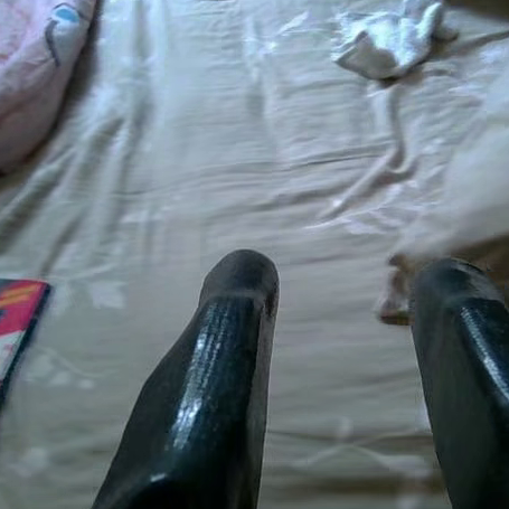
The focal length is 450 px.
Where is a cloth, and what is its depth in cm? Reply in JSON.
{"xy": [383, 44], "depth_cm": 63.5}
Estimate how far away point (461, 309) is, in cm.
7.4
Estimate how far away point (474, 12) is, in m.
0.712
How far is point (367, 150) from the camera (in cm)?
54.0
